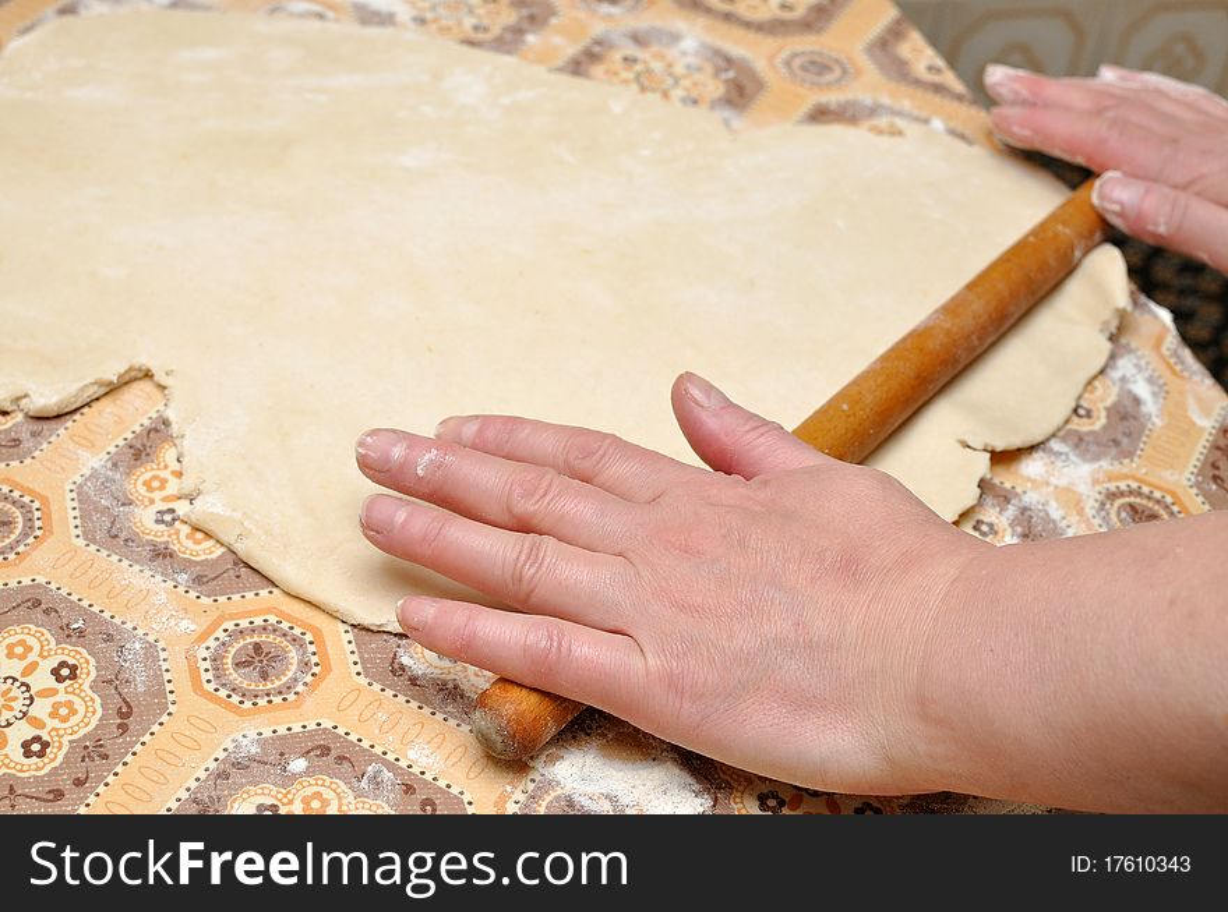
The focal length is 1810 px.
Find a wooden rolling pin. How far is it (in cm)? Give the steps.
Position in the image: (864, 414)
Opposite edges: (484, 743), (1093, 208)
Span in pixels = √((1093 − 484)² + (743 − 208)²) = 811 px
Actual span ≈ 27.0 cm
Depth = focal length × actual span ÷ span in pixels = 1810 × 27.0 ÷ 811 = 60.3 cm
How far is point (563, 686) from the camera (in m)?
0.489
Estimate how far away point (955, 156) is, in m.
0.742
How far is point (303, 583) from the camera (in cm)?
53.9
